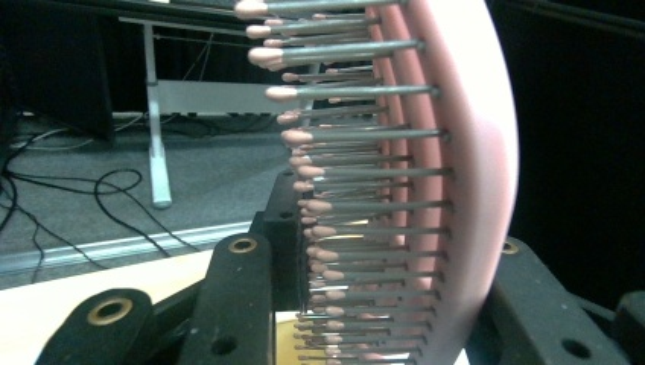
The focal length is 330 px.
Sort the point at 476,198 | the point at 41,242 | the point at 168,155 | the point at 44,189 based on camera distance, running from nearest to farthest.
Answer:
1. the point at 476,198
2. the point at 41,242
3. the point at 44,189
4. the point at 168,155

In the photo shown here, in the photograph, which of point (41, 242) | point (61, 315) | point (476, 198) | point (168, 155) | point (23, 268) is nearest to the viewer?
point (476, 198)

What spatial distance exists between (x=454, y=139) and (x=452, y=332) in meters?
0.043

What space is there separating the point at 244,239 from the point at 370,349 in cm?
4.2

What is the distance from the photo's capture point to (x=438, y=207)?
0.060m

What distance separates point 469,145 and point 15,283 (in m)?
1.340

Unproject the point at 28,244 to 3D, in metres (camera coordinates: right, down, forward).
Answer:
(-0.968, 0.201, 1.077)

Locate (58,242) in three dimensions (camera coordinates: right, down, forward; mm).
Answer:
(-894, 202, 1109)

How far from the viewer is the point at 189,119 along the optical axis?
1.961m

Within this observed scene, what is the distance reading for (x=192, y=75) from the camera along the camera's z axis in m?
1.533

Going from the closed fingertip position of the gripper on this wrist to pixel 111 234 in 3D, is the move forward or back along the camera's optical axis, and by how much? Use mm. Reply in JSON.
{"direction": "forward", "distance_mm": 1066}

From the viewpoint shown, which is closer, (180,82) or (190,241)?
(190,241)

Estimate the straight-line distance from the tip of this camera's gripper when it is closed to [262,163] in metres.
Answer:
1.678

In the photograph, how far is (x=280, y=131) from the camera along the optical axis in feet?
6.859

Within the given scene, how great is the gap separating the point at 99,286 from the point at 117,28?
1314 millimetres

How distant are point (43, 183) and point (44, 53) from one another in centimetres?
50.3

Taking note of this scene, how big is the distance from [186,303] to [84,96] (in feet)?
5.310

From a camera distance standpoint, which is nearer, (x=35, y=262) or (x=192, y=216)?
(x=35, y=262)

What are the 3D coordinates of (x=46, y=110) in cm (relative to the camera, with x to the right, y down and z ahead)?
(-120.8, -31.9, 143.3)

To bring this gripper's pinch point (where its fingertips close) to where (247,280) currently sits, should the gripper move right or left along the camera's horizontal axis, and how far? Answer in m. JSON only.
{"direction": "left", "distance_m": 0.024}

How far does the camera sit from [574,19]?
43.07 inches

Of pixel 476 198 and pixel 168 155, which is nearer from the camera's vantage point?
pixel 476 198

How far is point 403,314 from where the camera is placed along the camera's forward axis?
0.242 feet

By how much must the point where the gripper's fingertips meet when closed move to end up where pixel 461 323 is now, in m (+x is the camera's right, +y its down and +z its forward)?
(0.019, 0.022, -0.045)

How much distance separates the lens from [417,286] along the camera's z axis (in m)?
0.069

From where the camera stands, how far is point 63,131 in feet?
5.250

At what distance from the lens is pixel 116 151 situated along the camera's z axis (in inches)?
61.81
